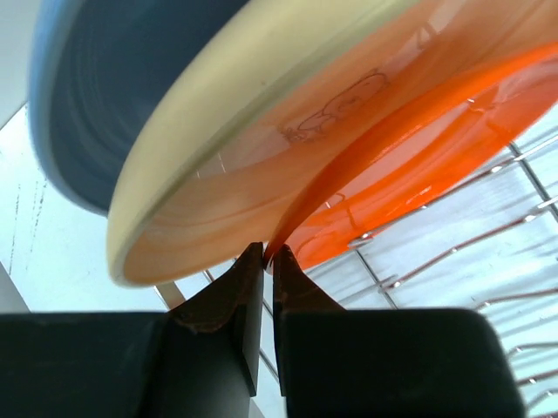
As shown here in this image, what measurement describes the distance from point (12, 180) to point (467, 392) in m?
0.47

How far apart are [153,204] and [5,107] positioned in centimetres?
37.9

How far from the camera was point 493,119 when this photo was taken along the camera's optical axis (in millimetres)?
169

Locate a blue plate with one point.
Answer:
(105, 97)

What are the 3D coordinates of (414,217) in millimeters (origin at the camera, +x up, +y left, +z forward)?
(-2, -92, 236)

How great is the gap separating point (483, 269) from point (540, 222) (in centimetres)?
4.5

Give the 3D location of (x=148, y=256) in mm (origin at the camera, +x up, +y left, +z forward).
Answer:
(-14, 45, 115)

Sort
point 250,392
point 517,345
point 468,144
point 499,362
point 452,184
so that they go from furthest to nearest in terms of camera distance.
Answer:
point 517,345
point 452,184
point 468,144
point 250,392
point 499,362

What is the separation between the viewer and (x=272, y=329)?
0.04 metres

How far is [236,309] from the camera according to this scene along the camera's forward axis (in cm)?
7.8

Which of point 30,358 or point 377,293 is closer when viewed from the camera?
point 30,358

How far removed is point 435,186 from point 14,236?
447 mm

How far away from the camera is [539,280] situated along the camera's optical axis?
0.22 metres

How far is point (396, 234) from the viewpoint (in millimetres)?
243

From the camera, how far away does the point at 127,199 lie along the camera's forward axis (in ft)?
0.25

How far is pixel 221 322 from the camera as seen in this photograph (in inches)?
2.60

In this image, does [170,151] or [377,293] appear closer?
[170,151]

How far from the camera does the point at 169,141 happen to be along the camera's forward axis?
6.5cm

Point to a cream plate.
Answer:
[254,131]
